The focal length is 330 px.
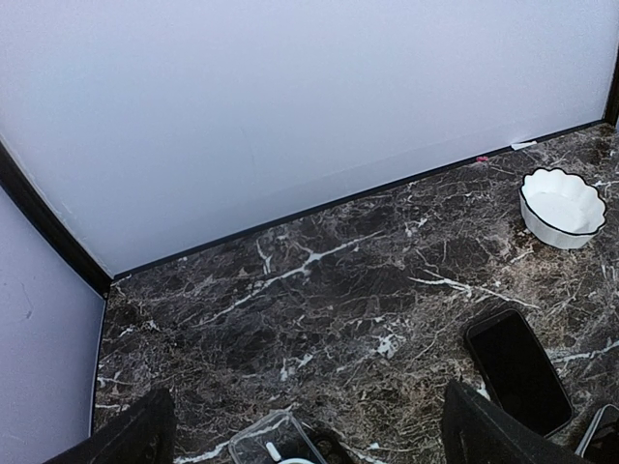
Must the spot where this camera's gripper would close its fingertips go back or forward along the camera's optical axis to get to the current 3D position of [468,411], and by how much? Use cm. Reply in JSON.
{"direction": "back", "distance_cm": 1.8}

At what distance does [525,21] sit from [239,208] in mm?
579

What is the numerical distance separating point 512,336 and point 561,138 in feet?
1.56

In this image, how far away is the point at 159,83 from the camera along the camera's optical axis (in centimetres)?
36.7

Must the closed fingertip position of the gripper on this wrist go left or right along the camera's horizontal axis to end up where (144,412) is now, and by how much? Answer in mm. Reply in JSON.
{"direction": "left", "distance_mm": 45}

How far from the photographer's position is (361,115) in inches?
18.05

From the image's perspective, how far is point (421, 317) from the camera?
1.166 ft

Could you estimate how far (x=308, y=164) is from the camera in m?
0.49

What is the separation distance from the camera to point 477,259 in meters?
0.39

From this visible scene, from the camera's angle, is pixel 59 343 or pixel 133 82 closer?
pixel 133 82

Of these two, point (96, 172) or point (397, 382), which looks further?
point (96, 172)

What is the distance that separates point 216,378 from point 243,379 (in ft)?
0.12

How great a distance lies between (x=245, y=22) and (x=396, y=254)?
1.154 ft

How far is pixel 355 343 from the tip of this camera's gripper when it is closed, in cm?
27.7

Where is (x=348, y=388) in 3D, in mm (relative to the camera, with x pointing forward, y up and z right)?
(320, -162, 49)

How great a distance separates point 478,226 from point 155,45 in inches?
19.21

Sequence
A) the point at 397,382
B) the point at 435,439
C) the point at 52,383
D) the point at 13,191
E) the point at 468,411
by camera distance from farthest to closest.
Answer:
the point at 13,191
the point at 52,383
the point at 397,382
the point at 435,439
the point at 468,411

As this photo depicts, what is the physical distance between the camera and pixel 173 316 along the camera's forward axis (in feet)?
1.44

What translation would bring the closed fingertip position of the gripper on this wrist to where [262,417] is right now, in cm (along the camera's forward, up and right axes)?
(22.4, -14.2, -4.4)

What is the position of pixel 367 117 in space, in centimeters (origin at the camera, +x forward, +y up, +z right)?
(46.1, 17.0, 9.6)

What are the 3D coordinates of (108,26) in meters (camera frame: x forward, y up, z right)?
(0.300, 0.250, -0.233)

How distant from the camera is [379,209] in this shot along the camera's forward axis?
1.607ft

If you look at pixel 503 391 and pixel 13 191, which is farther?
pixel 13 191

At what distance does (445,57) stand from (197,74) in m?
0.35

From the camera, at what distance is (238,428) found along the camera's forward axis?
0.31 meters

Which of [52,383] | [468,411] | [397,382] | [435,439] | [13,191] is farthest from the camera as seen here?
[13,191]

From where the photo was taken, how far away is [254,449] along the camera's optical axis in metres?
0.29
